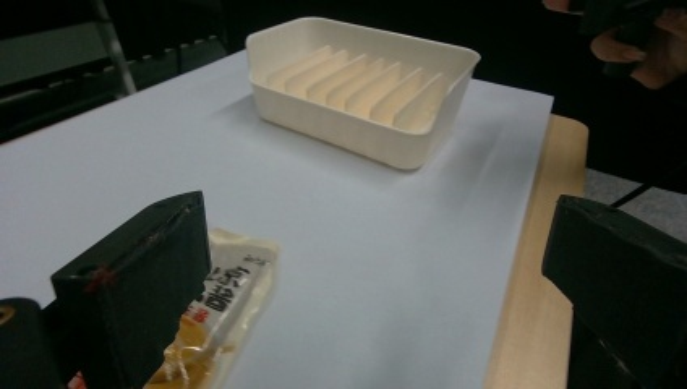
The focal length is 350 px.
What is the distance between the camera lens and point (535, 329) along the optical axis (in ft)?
0.778

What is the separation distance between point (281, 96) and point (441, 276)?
0.247 meters

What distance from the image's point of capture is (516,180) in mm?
361

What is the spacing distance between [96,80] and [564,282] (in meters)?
2.215

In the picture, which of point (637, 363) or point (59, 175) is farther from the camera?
point (59, 175)

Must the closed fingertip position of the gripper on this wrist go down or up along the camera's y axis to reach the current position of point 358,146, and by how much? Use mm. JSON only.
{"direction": "up", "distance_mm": 57}

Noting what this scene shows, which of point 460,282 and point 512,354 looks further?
point 460,282

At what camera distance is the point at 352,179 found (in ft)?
1.150

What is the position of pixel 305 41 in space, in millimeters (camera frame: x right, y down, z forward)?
(-50, -201, 459)

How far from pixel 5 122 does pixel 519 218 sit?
2090mm

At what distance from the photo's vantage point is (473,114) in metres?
0.468

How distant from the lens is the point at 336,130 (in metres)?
0.368

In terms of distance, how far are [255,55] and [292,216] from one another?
0.210 metres

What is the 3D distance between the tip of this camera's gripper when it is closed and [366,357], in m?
0.138

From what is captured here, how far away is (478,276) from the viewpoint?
0.266 metres

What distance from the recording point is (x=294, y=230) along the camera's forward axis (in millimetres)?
294

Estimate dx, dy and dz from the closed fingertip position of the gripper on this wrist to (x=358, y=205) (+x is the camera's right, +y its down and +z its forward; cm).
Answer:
(0.4, 0.2, 20.8)

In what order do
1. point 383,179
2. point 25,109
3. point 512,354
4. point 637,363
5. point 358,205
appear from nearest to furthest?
point 637,363 < point 512,354 < point 358,205 < point 383,179 < point 25,109

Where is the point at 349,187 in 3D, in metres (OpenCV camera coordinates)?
(0.005, -0.007, 0.341)

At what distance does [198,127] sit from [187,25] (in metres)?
2.146

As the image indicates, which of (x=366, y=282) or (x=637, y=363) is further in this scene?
(x=366, y=282)

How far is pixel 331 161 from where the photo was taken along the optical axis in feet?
1.224

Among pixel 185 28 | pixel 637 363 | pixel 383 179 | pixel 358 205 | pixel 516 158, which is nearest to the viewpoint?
pixel 637 363

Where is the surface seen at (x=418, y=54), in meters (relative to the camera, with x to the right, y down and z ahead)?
(0.087, -0.163, 0.408)

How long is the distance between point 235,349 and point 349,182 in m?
0.185

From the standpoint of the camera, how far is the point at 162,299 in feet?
0.222

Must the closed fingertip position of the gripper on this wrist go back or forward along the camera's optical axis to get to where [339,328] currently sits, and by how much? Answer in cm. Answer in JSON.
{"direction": "forward", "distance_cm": 11.6}
